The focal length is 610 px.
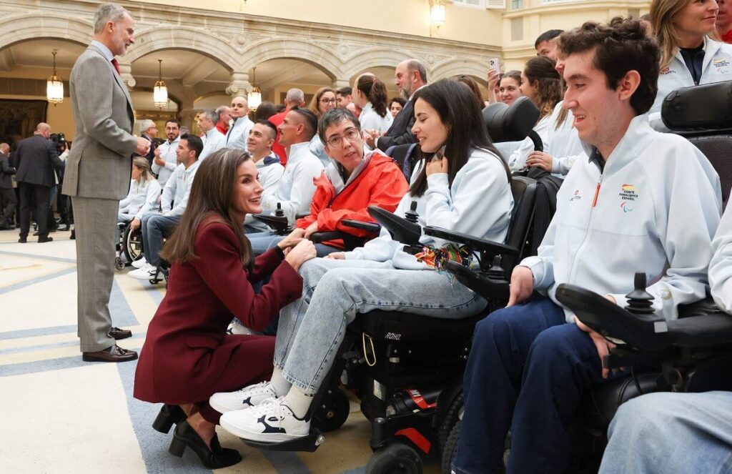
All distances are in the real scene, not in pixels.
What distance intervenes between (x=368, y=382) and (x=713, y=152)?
1.21 meters

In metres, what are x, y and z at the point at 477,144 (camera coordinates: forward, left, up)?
(2.09, -0.38, 0.32)

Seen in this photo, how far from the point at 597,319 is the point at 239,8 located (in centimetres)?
1133

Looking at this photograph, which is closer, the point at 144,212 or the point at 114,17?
the point at 114,17

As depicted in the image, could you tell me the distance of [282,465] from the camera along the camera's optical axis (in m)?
2.08

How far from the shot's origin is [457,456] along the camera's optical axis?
143 cm

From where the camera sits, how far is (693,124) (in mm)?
1535

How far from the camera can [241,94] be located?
11430mm

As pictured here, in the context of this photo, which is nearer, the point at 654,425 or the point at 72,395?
the point at 654,425

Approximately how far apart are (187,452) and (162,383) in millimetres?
338

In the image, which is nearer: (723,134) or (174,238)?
(723,134)

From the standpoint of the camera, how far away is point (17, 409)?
254 cm

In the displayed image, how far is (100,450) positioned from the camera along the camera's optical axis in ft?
7.11

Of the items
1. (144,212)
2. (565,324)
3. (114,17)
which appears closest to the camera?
(565,324)

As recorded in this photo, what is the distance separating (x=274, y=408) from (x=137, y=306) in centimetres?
317

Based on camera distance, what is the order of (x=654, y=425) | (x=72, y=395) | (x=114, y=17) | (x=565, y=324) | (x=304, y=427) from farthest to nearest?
(x=114, y=17) > (x=72, y=395) > (x=304, y=427) > (x=565, y=324) > (x=654, y=425)

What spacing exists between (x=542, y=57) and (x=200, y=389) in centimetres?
237

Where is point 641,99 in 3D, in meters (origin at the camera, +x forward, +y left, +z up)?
(1.47, -0.66, 0.33)

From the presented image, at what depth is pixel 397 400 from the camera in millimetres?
1868

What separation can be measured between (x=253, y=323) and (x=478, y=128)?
1.01 m

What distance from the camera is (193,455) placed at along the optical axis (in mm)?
2170

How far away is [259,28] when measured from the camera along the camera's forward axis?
37.5ft

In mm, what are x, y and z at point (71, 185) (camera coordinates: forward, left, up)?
(3189, 1532, 268)
